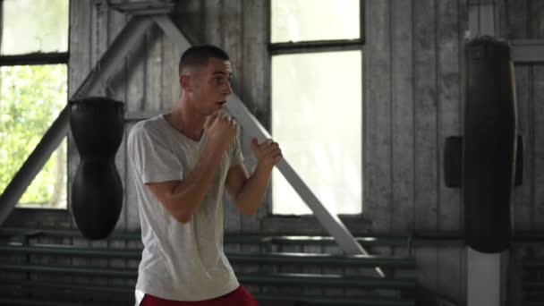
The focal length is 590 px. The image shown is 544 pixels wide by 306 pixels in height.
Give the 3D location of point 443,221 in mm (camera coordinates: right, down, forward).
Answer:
(1378, 550, 4738)

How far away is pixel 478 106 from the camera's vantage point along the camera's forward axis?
291 cm

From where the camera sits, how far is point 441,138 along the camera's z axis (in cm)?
473

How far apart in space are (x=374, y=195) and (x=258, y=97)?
4.24ft

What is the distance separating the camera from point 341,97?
16.2 feet

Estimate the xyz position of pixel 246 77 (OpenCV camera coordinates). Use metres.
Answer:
(-0.22, -0.66, 5.12)

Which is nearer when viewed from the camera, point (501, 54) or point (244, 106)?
point (501, 54)

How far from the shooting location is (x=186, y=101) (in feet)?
6.61

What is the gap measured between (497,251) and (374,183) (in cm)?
194

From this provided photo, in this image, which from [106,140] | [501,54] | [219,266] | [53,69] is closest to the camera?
[219,266]

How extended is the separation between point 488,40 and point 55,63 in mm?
4118

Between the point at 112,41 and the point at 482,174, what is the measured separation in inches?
146

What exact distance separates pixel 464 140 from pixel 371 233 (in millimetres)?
2035

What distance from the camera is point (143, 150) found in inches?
74.2

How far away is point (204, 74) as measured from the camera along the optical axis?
197cm

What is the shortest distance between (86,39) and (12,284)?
92.9 inches

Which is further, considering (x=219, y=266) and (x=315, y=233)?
(x=315, y=233)

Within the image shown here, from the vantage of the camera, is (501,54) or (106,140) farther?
(106,140)

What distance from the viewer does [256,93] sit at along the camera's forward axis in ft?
16.7

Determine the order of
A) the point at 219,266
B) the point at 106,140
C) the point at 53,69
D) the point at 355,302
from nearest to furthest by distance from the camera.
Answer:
1. the point at 219,266
2. the point at 106,140
3. the point at 355,302
4. the point at 53,69

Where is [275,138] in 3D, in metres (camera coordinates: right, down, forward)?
(0.03, -0.13, 5.11)

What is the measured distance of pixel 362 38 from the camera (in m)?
4.88

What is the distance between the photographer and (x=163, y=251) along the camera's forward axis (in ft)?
6.21
